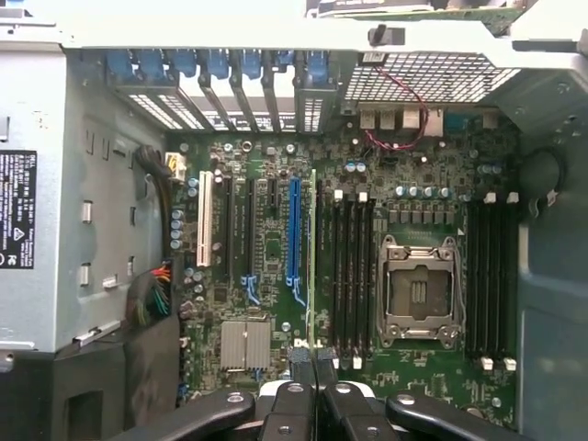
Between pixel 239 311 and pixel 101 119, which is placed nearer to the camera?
pixel 101 119

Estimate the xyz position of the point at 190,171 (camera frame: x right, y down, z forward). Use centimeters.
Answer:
(-9.6, -5.0, 33.9)

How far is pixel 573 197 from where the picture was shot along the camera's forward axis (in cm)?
26.9

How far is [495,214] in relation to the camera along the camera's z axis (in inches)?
12.96

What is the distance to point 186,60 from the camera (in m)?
0.219

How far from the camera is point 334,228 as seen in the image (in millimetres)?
334

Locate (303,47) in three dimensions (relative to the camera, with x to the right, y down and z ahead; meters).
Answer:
(0.005, -0.093, 0.188)

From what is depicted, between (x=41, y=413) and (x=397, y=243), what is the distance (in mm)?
283

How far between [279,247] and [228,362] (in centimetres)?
11.3

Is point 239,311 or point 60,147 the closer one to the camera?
point 60,147

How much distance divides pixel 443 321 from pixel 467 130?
0.177 m

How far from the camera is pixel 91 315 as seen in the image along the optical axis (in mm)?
226

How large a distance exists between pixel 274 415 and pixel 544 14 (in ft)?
1.043

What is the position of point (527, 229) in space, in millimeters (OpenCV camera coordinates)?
(211, 4, 323)

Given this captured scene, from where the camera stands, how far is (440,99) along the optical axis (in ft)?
0.967

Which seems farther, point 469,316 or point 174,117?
point 469,316

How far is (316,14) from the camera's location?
0.949 ft

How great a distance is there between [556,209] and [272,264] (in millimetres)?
240

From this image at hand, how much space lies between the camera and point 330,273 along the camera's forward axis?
0.334 m

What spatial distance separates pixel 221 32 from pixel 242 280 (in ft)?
0.669

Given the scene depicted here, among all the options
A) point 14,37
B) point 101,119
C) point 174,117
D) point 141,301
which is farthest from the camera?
point 174,117

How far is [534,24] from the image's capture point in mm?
267

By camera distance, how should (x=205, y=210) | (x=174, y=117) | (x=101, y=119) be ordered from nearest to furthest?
(x=101, y=119) → (x=174, y=117) → (x=205, y=210)
